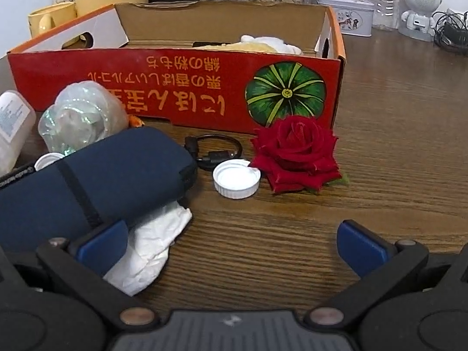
Suppose this photo were printed on window glass so it reads correctly from indoors. Seen from indoors, is the white tissue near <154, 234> to the right or left of the red fabric rose near <294, 150>? Answer: left
Imagine a barrier running down the right edge of the frame. Which would be nearer to it sideways, the white tissue or the red fabric rose near <294, 150>? Answer: the red fabric rose
Once the picture is rotated 180 degrees, which would have the smaller top-origin y pixel value, the white tissue or the red fabric rose near <294, 150>? Answer: the white tissue
